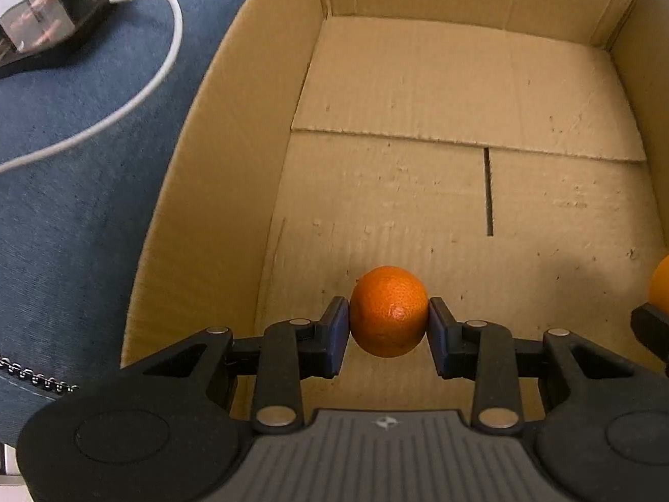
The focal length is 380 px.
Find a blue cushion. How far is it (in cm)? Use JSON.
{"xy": [73, 215], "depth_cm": 12.0}
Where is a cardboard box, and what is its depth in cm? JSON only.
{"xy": [503, 114], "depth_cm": 25.9}
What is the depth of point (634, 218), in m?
0.223
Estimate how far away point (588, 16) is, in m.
0.261
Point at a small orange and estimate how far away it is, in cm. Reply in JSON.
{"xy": [390, 300], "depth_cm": 13.4}
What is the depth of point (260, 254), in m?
0.209
